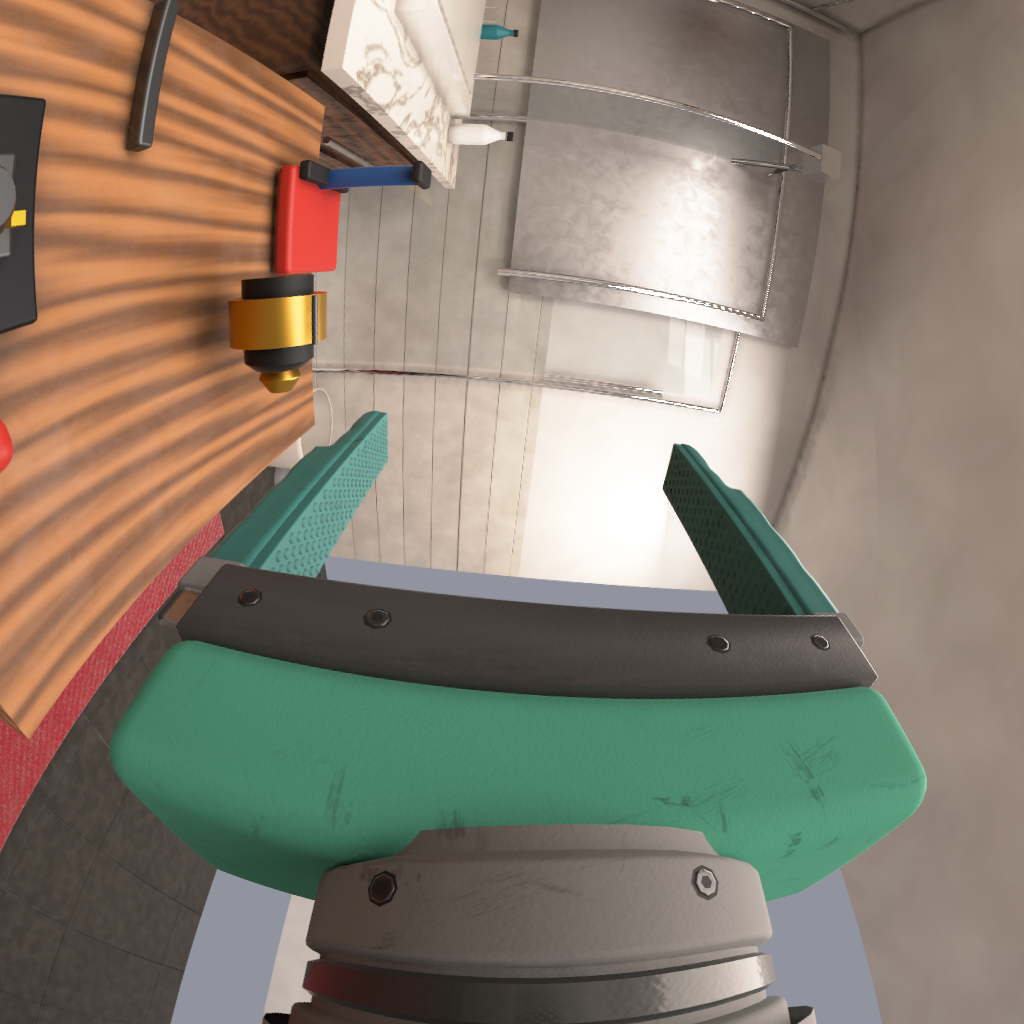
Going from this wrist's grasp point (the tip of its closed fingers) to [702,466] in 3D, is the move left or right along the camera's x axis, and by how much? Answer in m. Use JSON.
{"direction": "right", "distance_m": 0.070}

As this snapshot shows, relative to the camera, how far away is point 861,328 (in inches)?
64.44

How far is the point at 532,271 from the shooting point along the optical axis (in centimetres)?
173.6

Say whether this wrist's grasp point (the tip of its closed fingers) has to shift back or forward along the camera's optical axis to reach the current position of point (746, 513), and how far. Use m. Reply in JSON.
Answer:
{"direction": "back", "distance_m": 0.062}

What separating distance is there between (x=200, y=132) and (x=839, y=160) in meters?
1.948

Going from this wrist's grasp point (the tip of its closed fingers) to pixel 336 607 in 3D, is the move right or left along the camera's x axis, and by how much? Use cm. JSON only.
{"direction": "left", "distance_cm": 3.8}

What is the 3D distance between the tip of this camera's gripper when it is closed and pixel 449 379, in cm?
198.8

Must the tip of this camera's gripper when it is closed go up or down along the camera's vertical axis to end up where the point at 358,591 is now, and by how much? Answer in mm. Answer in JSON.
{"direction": "down", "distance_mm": 42}

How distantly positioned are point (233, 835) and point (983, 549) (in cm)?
185.2

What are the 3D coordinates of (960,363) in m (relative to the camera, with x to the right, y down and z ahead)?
(1.625, -0.538, 1.065)

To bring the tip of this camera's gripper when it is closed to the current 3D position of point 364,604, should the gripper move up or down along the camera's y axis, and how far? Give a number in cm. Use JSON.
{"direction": "down", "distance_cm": 4.3}

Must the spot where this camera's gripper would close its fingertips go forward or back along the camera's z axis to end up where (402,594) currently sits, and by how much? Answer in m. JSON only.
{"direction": "back", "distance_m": 0.128}

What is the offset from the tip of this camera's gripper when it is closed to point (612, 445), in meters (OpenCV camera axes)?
(0.483, -0.297, 2.017)

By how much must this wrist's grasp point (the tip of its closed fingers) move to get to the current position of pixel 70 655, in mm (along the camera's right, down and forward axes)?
(-332, 133, 14)

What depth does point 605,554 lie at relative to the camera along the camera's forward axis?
8.319 ft

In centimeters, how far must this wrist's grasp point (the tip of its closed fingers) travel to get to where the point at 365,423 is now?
7.3

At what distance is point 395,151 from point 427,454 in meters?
1.447

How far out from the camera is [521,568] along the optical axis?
2.594m

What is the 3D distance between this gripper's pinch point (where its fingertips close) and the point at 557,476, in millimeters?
2123

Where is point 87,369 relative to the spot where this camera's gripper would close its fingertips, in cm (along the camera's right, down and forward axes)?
(-31.2, -7.4, 1.8)
